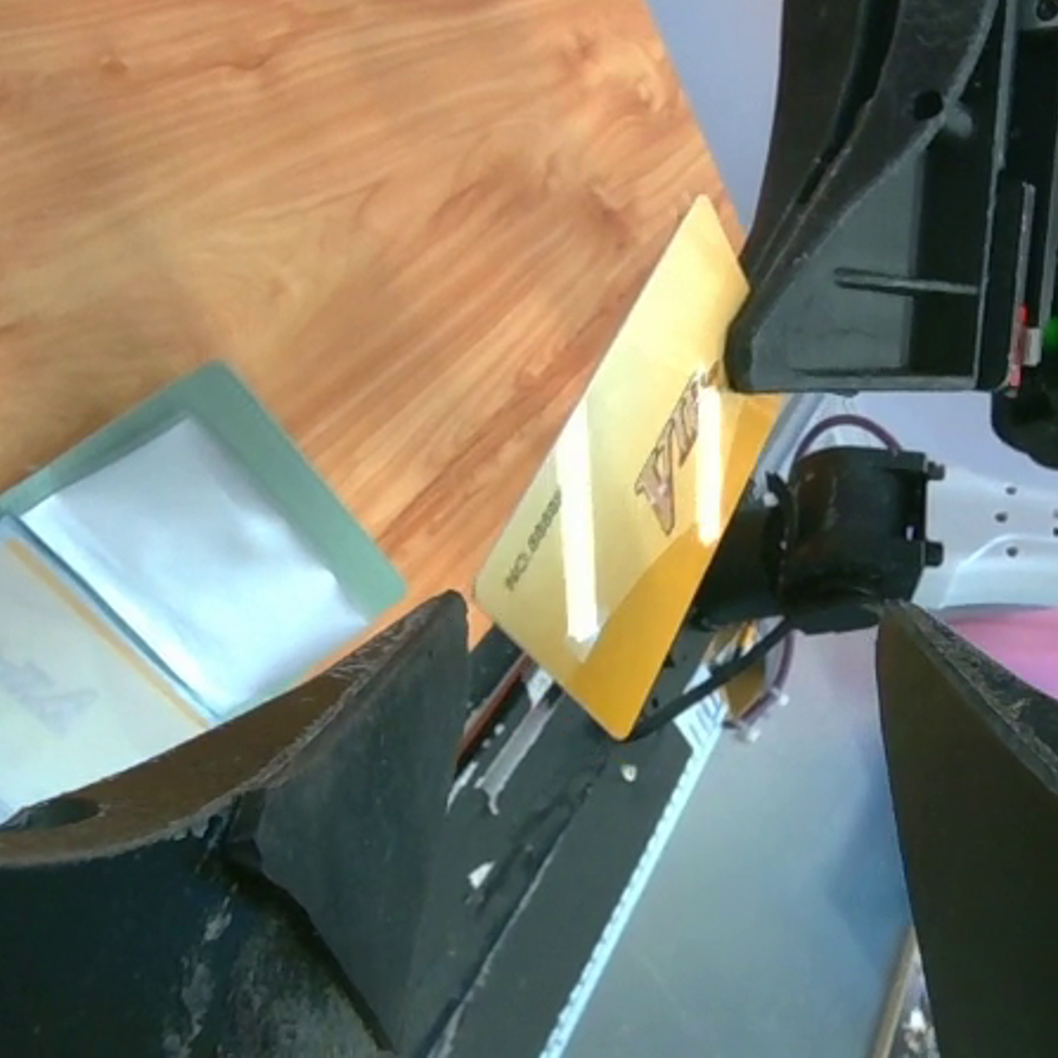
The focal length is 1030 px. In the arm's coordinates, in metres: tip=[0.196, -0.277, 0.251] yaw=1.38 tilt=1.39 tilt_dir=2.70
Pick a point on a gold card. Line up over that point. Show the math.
Gold card: pixel (590, 578)
Where the gripper would land: (561, 639)
Gap right in the image ≈ 0.004 m
Gap up in the image ≈ 0.011 m
Image right, in the arm's axes = (cos(yaw), sin(yaw)) = (cos(1.38), sin(1.38)) = (0.190, 0.982)
Image up, in the arm's axes = (-sin(yaw), cos(yaw)) = (-0.982, 0.190)
Move = gap right * image right + gap up * image up = 0.004 * (0.190, 0.982) + 0.011 * (-0.982, 0.190) = (-0.010, 0.006) m
New position = tip + move = (0.196, -0.277) + (-0.010, 0.006) = (0.186, -0.271) m
Length of the move = sqrt((-0.010)^2 + 0.006^2) = 0.012 m
Lined up to begin with (within 0.02 m)? 0.012 < 0.02, so yes
